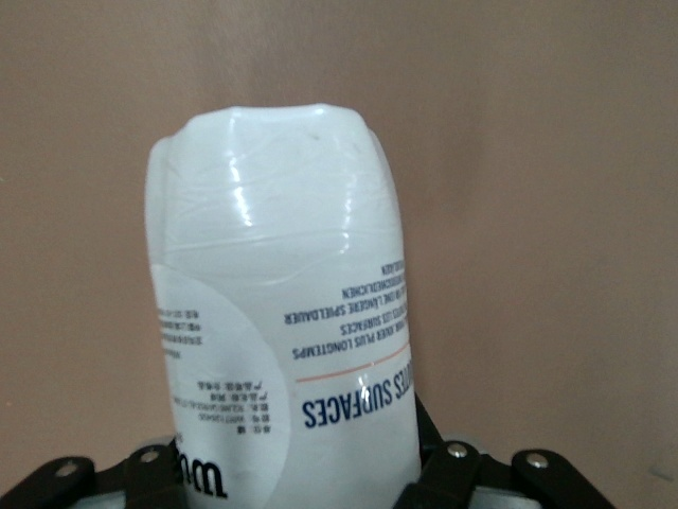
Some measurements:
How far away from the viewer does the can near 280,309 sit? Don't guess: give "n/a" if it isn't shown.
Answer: 9.4 centimeters
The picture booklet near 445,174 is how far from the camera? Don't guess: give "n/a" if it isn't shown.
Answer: n/a
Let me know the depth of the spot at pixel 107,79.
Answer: 22.0 centimeters
